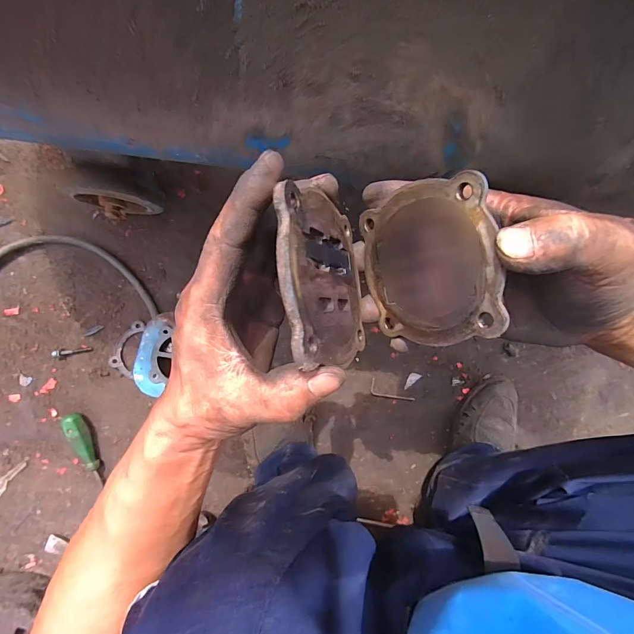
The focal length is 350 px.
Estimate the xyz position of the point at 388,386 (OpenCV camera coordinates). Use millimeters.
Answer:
(121, 117, 589)

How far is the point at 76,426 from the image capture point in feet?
1.656

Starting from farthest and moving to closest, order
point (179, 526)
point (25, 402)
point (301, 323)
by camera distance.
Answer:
point (25, 402)
point (179, 526)
point (301, 323)

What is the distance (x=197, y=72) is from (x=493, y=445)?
59.8 cm

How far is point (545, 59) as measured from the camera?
20.4 cm

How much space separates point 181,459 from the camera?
0.215 meters

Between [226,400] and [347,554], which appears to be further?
[347,554]

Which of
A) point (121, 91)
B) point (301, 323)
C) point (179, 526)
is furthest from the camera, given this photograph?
point (179, 526)

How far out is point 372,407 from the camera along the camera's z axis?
1.913 feet

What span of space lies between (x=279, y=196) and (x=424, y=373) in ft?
1.693

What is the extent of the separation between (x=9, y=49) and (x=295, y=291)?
0.716 feet

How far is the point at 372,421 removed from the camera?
58.4 centimetres

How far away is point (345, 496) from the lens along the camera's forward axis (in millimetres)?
484

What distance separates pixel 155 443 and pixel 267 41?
0.235 m

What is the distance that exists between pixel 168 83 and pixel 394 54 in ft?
0.440

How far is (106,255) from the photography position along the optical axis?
1.690 feet

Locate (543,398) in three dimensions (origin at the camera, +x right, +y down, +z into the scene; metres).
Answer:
(0.406, 0.146, 0.628)

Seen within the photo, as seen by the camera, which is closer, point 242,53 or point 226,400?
point 226,400

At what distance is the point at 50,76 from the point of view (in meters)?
0.207

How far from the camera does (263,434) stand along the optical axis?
0.517m

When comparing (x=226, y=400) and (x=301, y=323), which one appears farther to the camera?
(x=226, y=400)

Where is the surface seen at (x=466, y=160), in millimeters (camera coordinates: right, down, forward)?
(113, -118, 263)

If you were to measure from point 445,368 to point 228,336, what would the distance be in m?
0.506
